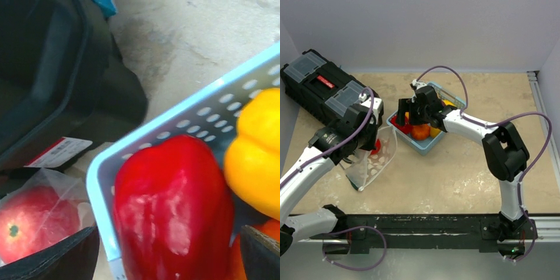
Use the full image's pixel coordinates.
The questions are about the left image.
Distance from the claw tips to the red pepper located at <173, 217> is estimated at 0.3 inches.
